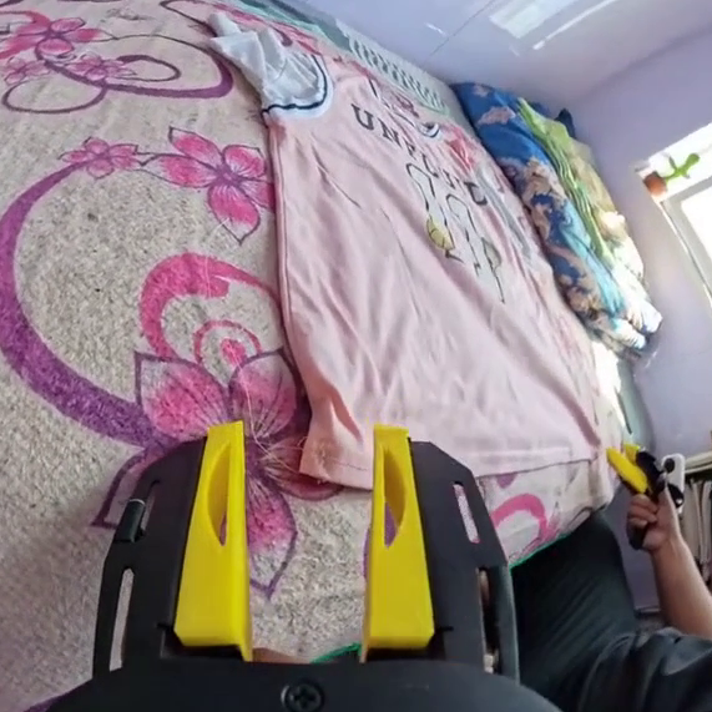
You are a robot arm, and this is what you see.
**So which is further, the spot at <301, 433> or the spot at <508, 437>?**
The spot at <508, 437>

**So which is further, the spot at <574, 313> or the spot at <289, 351>?**
The spot at <574, 313>

**So which is further, the spot at <64, 245> or the spot at <28, 460>?**
The spot at <64, 245>

**What distance is the spot at <267, 281> from the camera at?**
0.232 m

**need distance the spot at <28, 460> to the spot at <508, 437>**
0.377 m

**How far is the spot at <289, 351> to the spot at <64, 245>?**
0.145 m

**Estimate how far the spot at <301, 433> lies from the spot at <267, 281> in the physical scene.**
0.108 m

